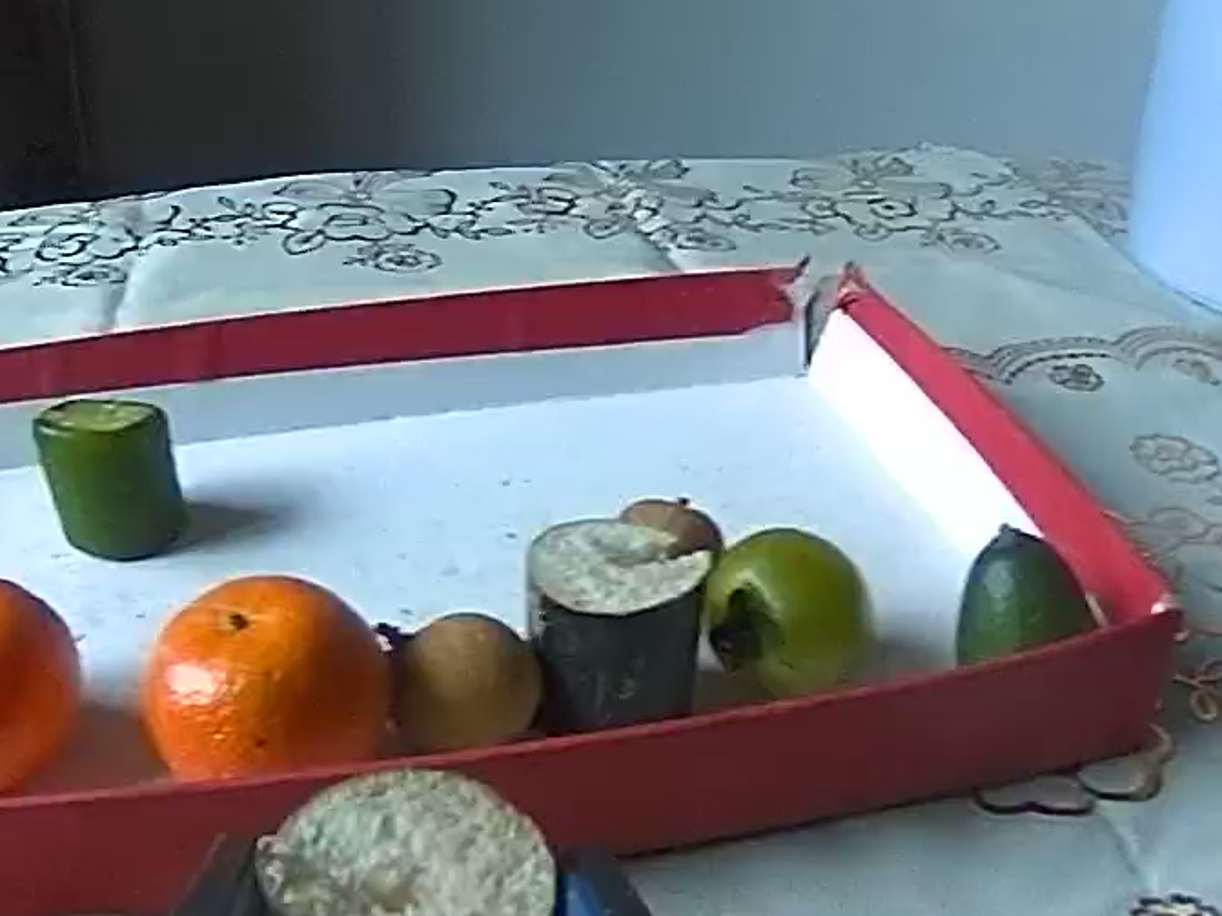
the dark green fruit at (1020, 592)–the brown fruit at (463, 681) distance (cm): 10.8
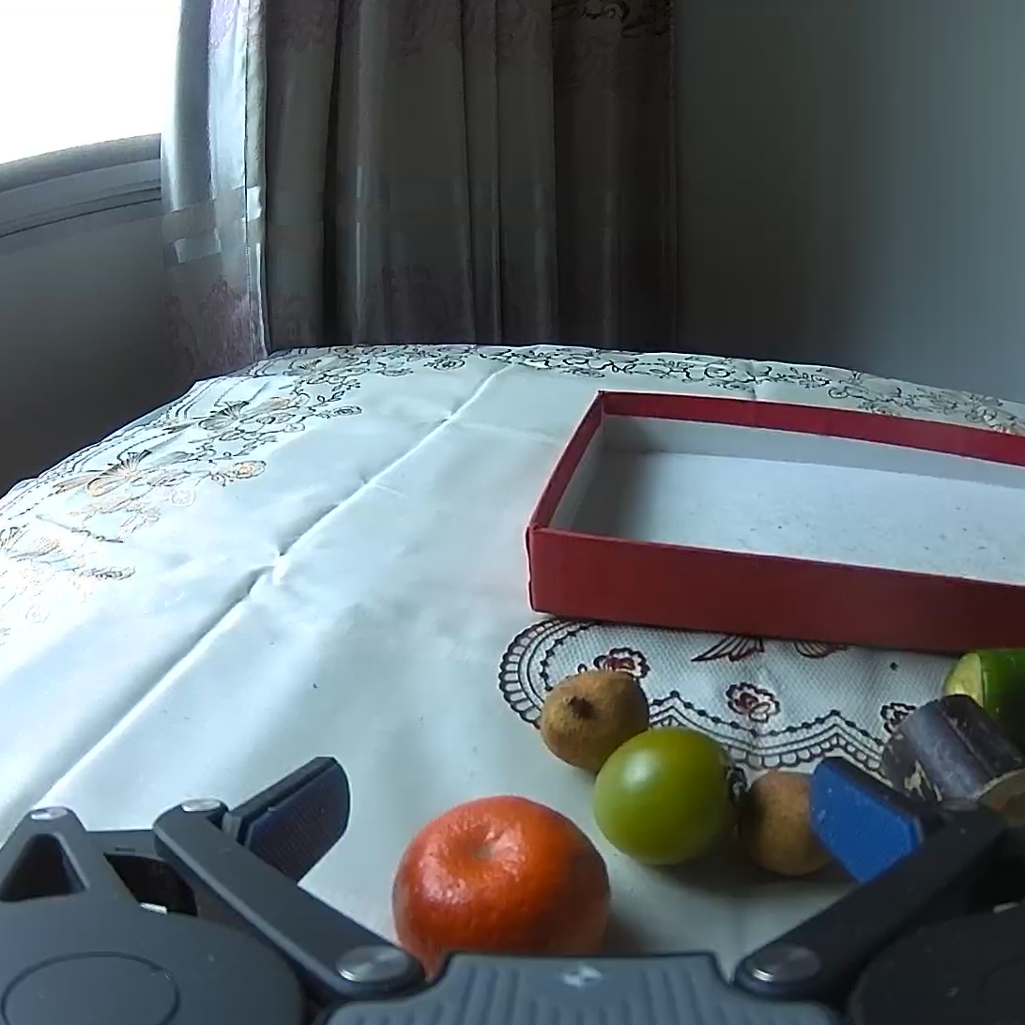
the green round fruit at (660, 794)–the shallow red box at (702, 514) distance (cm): 19.8
